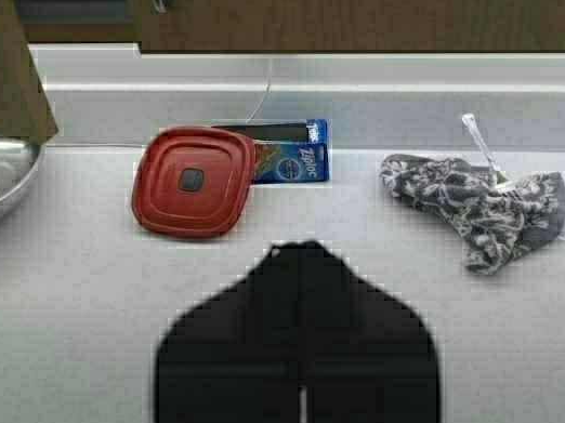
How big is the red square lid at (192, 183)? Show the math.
Real size ≈ 13.5 cm
Edges: (181, 236), (205, 128)
Size in the image = √((205 − 181)² + (236 − 128)²) = 111 px
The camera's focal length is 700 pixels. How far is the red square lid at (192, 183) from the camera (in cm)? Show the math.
Distance = focal length × real size / size in the image = 700 × 13.5 / 111 = 85.1 cm
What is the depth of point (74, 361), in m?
0.660
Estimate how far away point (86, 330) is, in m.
0.690
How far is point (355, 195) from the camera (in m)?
0.833
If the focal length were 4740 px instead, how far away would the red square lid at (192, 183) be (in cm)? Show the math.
Distance = focal length × real size / size in the image = 4740 × 13.5 / 111 = 576.5 cm
